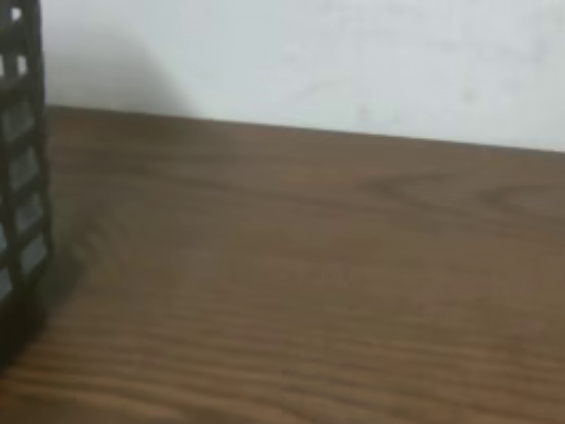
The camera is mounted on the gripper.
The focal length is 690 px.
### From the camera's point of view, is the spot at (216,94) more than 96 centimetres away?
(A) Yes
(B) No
B

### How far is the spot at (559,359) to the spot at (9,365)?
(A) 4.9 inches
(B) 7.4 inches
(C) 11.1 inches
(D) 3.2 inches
C

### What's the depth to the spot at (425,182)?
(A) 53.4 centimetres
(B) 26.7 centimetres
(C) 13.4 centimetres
A

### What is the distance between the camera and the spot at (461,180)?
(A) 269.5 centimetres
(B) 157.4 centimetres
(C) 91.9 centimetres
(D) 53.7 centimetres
D

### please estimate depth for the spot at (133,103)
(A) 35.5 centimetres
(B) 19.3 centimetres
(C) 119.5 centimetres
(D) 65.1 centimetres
D

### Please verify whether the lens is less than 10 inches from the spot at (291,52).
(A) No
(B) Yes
A

